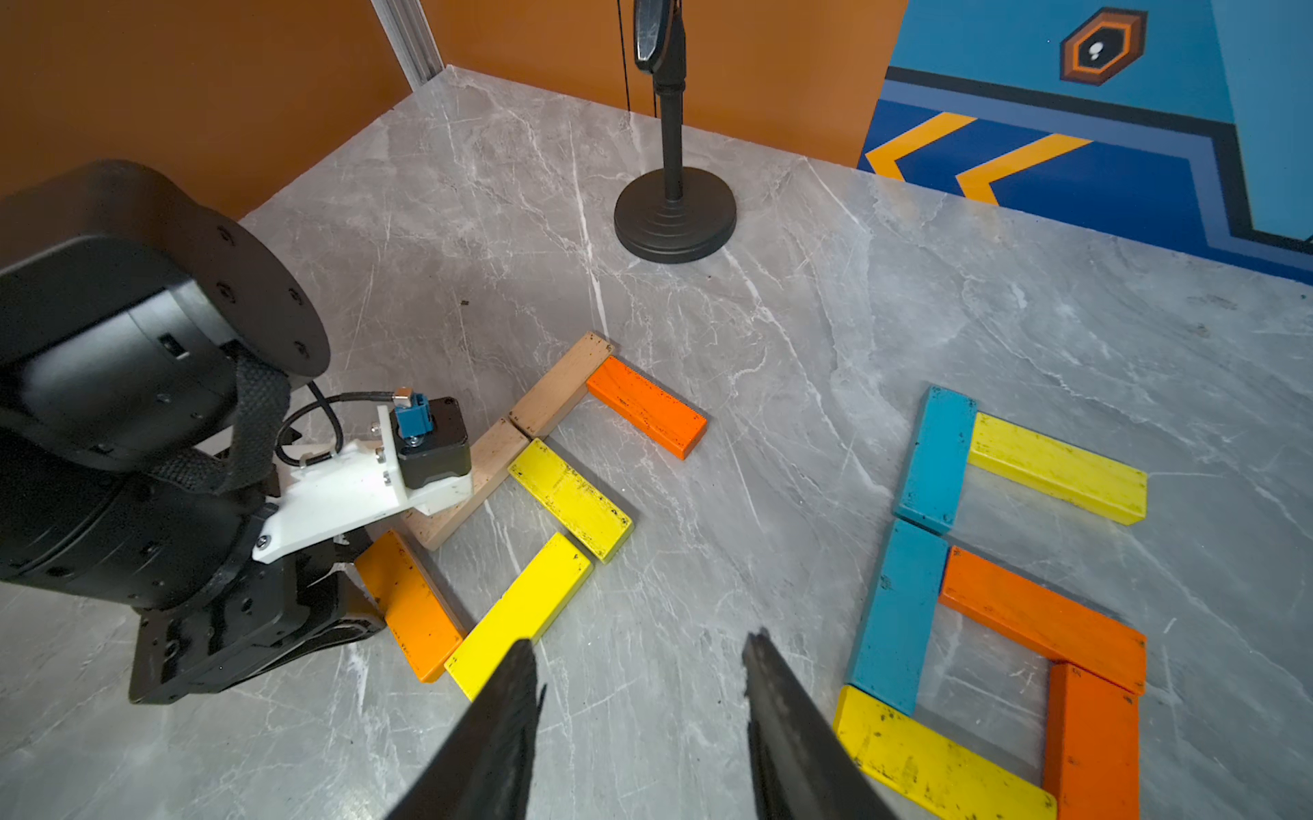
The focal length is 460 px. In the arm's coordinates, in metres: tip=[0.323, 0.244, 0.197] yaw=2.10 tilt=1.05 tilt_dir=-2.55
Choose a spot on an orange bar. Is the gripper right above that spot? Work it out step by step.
Orange bar: pixel (647, 414)
Where the gripper would land: (678, 703)
Gap right in the image ≈ -0.017 m
Gap up in the image ≈ 0.162 m
Image right, in the arm's axes = (cos(yaw), sin(yaw)) = (cos(2.10), sin(2.10)) = (-0.505, 0.863)
Image up, in the arm's axes = (-sin(yaw), cos(yaw)) = (-0.863, -0.505)
Move = gap right × image right + gap up × image up = -0.017 × (-0.505, 0.863) + 0.162 × (-0.863, -0.505) = (-0.131, -0.096) m
Goal = tip + move = (0.323, 0.244) + (-0.131, -0.096) = (0.192, 0.148) m
Length of the move = √((-0.131)² + (-0.096)²) = 0.162 m
Lined up (within 0.02 m)? 0.162 ≥ 0.02, so no
